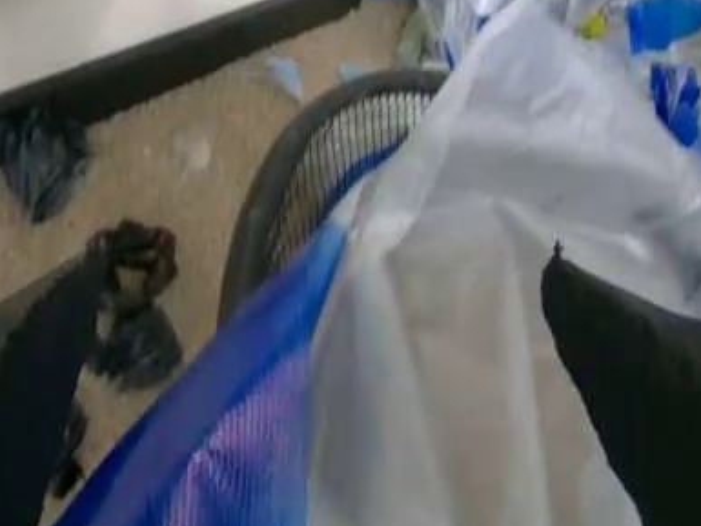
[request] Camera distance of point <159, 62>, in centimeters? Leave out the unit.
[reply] 50.7
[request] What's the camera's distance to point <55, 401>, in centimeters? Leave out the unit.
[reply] 10.0
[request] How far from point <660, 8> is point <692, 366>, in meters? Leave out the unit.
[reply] 0.795
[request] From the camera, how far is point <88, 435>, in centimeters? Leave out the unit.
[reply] 36.3
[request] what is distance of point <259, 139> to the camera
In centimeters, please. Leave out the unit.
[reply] 57.8
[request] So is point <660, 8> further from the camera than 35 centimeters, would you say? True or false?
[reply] True.
